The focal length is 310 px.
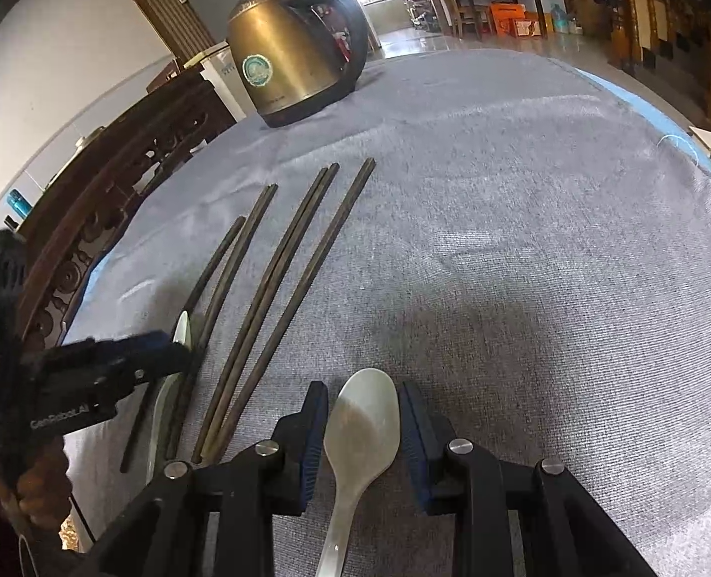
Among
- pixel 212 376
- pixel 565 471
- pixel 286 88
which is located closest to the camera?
pixel 565 471

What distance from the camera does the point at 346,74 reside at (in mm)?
348

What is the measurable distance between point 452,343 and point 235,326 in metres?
0.133

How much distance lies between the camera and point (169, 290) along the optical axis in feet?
0.829

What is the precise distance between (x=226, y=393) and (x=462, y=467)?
13.6cm

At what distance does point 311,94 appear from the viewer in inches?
13.86

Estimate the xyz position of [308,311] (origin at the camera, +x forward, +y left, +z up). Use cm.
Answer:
(16.9, 2.6, -1.3)

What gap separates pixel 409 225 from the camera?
176mm

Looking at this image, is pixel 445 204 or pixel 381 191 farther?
pixel 381 191

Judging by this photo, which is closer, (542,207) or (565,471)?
(565,471)

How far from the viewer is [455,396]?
114 millimetres

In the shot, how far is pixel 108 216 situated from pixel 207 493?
0.638 m

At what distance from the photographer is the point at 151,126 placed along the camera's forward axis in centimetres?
53.6

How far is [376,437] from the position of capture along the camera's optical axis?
0.342 ft

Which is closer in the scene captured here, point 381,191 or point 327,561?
point 327,561

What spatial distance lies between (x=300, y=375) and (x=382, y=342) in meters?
0.044

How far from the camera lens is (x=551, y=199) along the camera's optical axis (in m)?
0.148

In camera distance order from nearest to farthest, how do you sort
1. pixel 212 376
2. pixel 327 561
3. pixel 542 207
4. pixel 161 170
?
pixel 327 561, pixel 542 207, pixel 212 376, pixel 161 170

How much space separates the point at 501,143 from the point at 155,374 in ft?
0.894

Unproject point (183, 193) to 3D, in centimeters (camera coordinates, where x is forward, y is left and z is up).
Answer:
(40.0, 26.0, 14.8)

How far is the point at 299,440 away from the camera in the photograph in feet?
0.268

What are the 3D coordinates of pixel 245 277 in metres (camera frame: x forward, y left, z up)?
(0.209, 0.078, 0.009)
